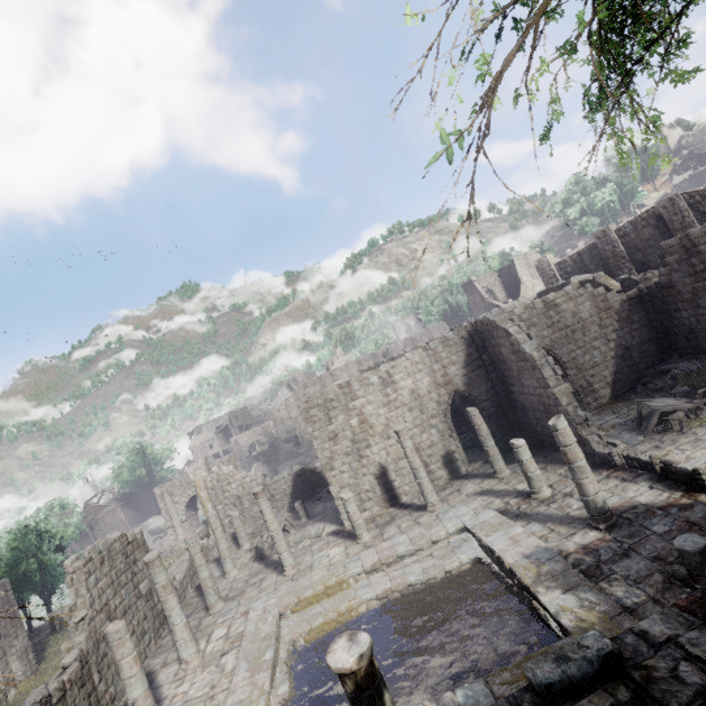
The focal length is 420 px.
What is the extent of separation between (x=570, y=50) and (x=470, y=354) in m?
21.5

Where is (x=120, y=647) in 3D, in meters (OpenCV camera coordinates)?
(-6.30, 7.96, 11.37)

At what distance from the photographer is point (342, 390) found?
22.2 metres

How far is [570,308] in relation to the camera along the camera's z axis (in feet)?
77.2

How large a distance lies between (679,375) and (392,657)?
1812 cm

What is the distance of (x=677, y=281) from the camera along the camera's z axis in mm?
21444

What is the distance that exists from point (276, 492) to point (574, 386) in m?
21.0

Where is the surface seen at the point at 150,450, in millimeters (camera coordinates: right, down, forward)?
(-36696, 17672, 74804)

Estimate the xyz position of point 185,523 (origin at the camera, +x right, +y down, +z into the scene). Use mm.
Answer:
(-15752, 16016, 39255)

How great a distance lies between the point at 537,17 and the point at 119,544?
21299 mm

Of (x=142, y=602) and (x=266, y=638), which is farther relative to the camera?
(x=142, y=602)

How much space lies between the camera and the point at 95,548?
15938 millimetres

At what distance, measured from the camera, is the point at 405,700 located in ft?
32.6

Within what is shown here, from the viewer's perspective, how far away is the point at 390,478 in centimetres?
2206

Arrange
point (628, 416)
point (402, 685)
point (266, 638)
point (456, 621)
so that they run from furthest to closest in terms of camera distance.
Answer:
point (628, 416) > point (266, 638) > point (456, 621) > point (402, 685)

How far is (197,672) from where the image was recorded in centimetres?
1420

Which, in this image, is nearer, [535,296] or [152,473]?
[535,296]

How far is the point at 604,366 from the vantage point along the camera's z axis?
77.0ft

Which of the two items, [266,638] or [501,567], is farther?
[266,638]

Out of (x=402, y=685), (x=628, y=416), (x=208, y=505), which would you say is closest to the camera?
(x=402, y=685)

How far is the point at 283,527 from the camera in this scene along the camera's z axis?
83.6ft

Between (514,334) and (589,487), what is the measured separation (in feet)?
25.7

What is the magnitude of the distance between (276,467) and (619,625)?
62.4m
